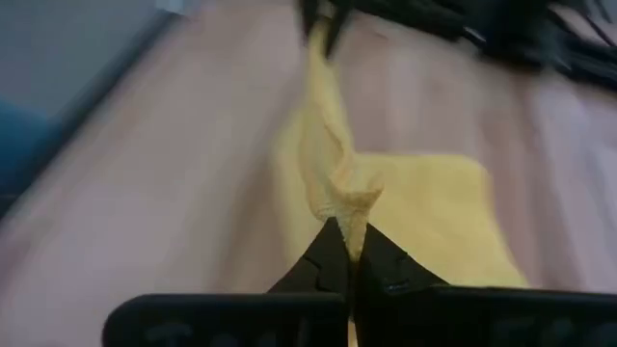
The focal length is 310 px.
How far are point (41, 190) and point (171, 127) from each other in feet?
0.309

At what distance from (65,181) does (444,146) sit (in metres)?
0.309

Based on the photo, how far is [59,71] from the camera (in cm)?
25.8

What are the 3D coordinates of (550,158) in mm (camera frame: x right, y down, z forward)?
(244, -16, 312)

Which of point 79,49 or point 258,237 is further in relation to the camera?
point 79,49

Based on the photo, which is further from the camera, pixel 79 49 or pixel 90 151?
pixel 79 49

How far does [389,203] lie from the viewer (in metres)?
0.243

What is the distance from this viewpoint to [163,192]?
0.222 m

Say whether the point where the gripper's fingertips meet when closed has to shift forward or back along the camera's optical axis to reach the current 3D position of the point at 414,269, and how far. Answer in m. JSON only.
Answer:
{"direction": "back", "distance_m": 0.041}

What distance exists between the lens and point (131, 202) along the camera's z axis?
0.214m

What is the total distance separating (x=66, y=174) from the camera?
215 millimetres

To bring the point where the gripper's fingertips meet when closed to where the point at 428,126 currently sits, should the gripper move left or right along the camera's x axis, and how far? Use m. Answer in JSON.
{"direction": "right", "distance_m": 0.106}

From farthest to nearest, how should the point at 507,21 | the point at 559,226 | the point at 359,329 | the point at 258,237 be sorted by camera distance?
the point at 507,21
the point at 559,226
the point at 258,237
the point at 359,329

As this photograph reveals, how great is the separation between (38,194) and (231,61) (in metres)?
0.189

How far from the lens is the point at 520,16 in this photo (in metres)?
0.355

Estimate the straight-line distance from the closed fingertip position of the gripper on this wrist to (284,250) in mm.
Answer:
116

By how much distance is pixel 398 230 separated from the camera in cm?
23.3

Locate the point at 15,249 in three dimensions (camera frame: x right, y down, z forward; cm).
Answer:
(-17.7, 4.5, 18.7)

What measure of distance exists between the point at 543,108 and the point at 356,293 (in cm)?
38.6

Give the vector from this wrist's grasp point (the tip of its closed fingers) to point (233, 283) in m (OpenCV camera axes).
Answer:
(-0.059, 0.051, 0.090)

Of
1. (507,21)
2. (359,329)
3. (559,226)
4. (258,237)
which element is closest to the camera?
(359,329)

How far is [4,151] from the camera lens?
215 mm

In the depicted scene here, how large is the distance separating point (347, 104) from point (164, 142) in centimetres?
16.6

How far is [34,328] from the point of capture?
6.65 inches

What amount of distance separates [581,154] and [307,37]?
0.326 m

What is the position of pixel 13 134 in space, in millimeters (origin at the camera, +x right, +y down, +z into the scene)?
(-213, -29, 223)

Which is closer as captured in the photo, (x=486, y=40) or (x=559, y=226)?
(x=559, y=226)
